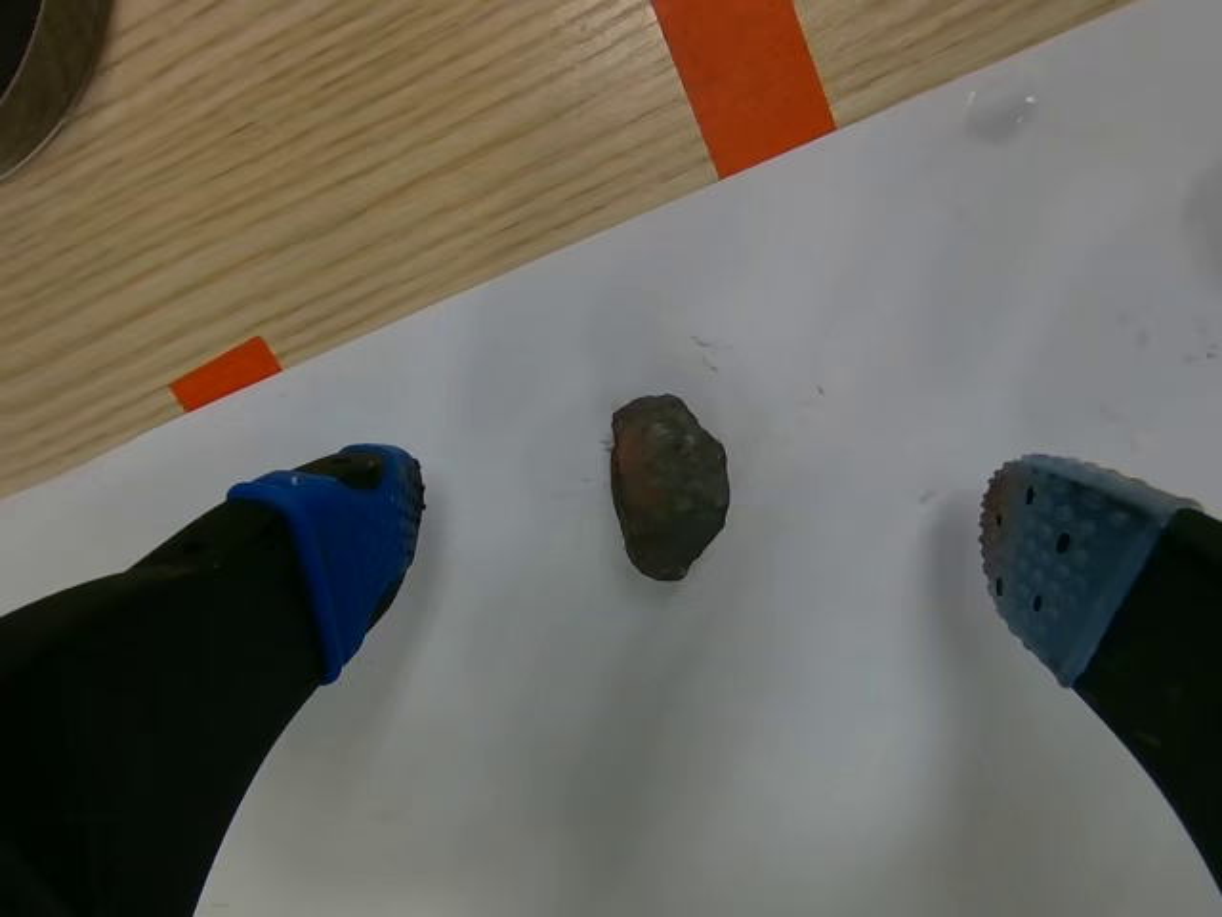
**Question:** Estimate, in the real 3D scene, the distance from the white paper sheet at (940, 295) to the dark rock at (669, 463). Measure in inches.
**Answer:** 2.1

**Question:** How about the dark rock at (669, 463), does it exceed 1.2 inches across? Answer yes or no.
**Answer:** no

**Question:** From the image, estimate how long the dark rock at (669, 463) really is. Measure in inches.
**Answer:** 1.2

**Question:** please estimate depth for the white paper sheet at (940, 295)
Measure in inches.
**Answer:** 4.9

